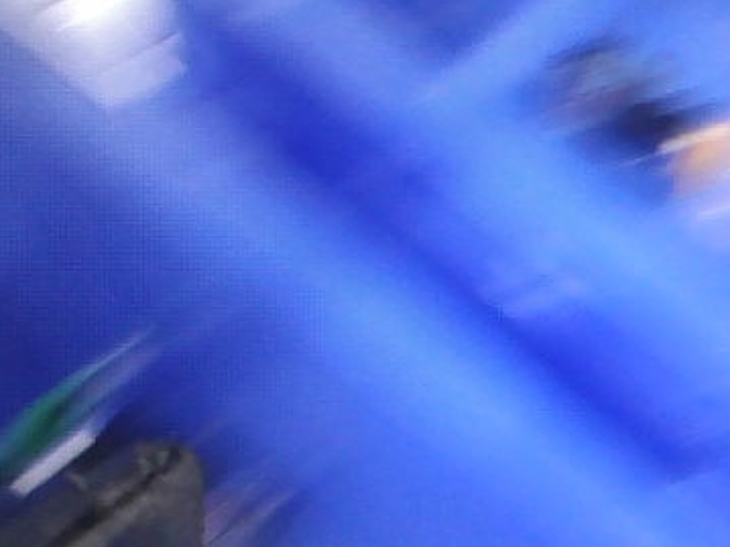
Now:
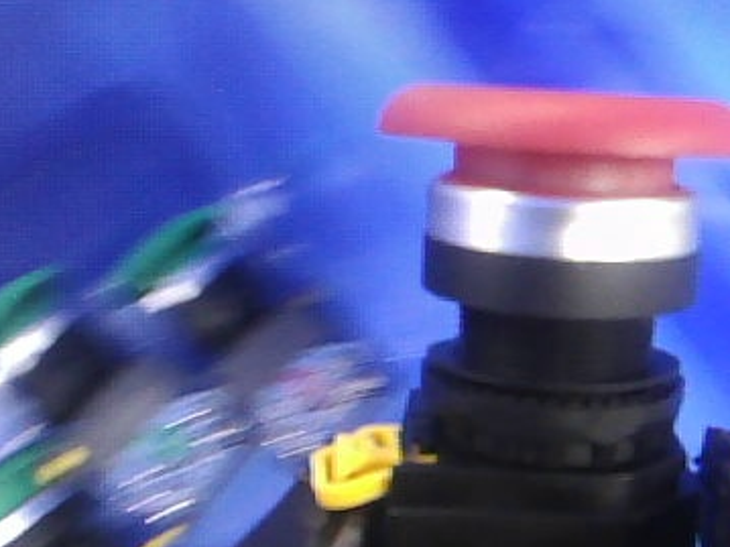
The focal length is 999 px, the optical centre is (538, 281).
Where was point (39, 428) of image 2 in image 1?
out of view
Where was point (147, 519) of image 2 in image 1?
out of view
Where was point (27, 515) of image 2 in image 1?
out of view
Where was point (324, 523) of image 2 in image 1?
on the gripper
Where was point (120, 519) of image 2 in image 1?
out of view
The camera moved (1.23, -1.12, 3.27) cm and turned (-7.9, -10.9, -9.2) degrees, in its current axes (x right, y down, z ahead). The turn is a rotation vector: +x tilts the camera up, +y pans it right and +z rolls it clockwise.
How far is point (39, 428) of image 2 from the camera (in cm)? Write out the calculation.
Match in image 1: out of view, so can't triangulate
Depth by eye ~ 25.0 cm
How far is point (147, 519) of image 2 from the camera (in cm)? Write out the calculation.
Match in image 1: out of view, so can't triangulate
Depth by eye ~ 25.5 cm
